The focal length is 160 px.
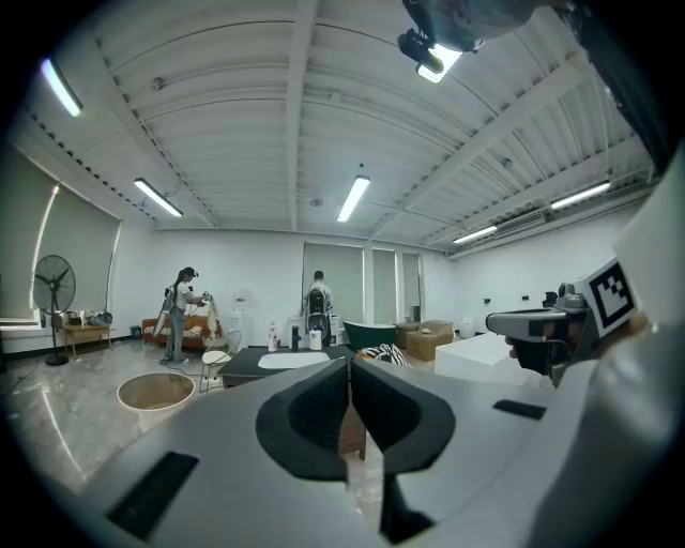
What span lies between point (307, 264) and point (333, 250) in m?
0.729

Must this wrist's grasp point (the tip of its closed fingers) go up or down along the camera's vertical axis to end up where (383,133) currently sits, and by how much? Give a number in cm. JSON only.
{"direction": "up", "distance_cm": 156.3}

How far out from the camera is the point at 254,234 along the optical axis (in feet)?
11.163

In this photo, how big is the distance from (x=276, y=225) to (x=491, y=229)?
4674 mm

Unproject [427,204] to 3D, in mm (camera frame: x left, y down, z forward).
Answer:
(-1564, -1313, 2710)

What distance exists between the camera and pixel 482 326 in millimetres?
3728

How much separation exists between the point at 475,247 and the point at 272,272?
5502mm

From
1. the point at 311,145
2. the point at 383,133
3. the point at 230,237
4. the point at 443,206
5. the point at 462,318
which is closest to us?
the point at 383,133

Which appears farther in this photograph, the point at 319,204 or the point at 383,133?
the point at 319,204

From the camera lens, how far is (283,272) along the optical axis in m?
3.487

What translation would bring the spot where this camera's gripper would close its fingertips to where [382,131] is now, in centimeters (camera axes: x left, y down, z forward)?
(-39.4, -156.5, 123.5)

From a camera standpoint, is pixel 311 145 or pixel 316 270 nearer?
pixel 311 145

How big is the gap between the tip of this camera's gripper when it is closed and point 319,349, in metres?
1.143

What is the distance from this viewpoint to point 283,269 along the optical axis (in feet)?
11.475

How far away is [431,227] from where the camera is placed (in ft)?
11.750

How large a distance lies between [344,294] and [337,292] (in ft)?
0.553

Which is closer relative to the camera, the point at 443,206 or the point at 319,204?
the point at 319,204

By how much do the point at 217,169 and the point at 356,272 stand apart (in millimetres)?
3478

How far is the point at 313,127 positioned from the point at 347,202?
110.0cm

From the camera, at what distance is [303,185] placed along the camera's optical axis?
228.0cm

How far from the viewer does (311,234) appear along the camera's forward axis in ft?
12.486

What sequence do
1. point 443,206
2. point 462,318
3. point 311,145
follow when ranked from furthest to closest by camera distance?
point 462,318
point 443,206
point 311,145

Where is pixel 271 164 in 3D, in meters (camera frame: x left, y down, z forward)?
(0.960, -1.455, 1.779)

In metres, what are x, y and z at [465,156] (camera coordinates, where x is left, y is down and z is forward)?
(-1.399, -1.370, 1.364)

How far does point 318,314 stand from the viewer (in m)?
2.608

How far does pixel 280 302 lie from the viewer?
337.0cm

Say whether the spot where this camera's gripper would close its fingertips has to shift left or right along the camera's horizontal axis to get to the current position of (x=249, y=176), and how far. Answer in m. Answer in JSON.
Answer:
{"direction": "left", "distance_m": 1.383}
